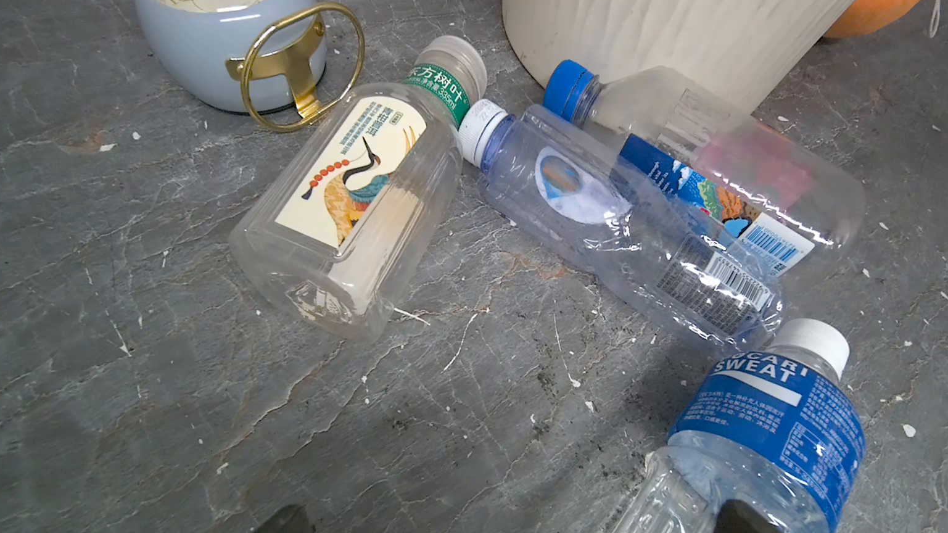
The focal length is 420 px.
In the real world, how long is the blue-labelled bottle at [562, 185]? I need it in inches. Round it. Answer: That's around 7 in.
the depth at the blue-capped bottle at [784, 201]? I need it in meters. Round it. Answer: 0.21 m or so.
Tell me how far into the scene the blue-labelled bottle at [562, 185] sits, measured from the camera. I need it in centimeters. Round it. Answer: I'd say 20 cm.
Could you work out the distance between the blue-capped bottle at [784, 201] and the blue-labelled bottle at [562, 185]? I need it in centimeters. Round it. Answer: That's roughly 11 cm.
